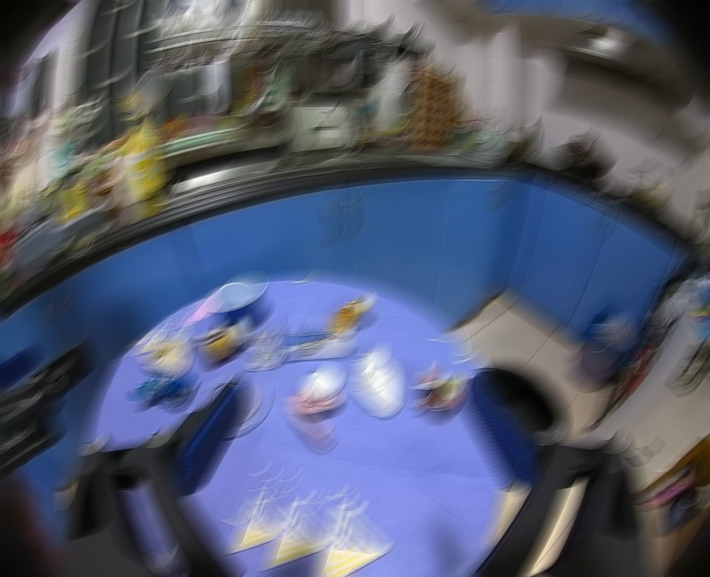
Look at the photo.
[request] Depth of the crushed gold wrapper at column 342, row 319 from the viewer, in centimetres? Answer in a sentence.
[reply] The range from the camera to the crushed gold wrapper at column 342, row 319 is 41.7 cm.
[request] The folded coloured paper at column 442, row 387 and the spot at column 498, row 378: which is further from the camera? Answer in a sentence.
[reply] Looking at the folded coloured paper at column 442, row 387 and the spot at column 498, row 378, the one further back is the spot at column 498, row 378.
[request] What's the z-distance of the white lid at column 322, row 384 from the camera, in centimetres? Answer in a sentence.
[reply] The distance from the camera to the white lid at column 322, row 384 is 33.4 cm.
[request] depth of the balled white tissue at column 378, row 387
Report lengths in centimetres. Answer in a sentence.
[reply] The balled white tissue at column 378, row 387 has a depth from the camera of 31.0 cm.
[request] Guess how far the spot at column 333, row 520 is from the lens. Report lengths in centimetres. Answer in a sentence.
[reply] In this image, the depth of the spot at column 333, row 520 is roughly 19.7 cm.
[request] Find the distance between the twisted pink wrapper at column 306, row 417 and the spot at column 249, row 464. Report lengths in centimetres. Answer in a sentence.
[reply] Measured point to point, the twisted pink wrapper at column 306, row 417 and the spot at column 249, row 464 are 8.7 cm apart.
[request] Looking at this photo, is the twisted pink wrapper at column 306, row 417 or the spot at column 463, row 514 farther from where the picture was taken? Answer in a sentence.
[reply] Between the twisted pink wrapper at column 306, row 417 and the spot at column 463, row 514, the one lying at greater depth is the twisted pink wrapper at column 306, row 417.
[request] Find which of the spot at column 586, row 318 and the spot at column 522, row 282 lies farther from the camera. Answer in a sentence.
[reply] Of the spot at column 586, row 318 and the spot at column 522, row 282, the camera is farther from the spot at column 522, row 282.
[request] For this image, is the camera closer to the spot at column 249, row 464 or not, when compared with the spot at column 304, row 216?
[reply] yes
